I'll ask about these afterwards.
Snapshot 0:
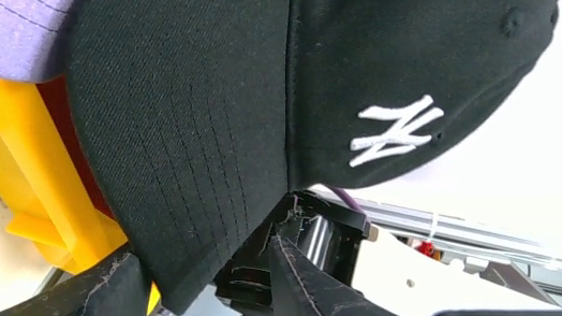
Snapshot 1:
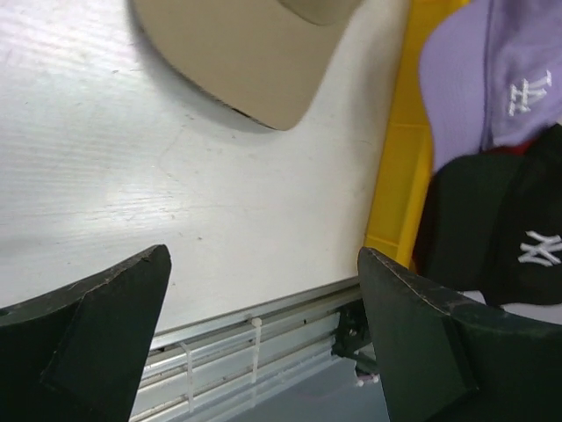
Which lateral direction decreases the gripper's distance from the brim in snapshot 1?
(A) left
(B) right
B
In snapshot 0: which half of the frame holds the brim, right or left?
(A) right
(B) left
B
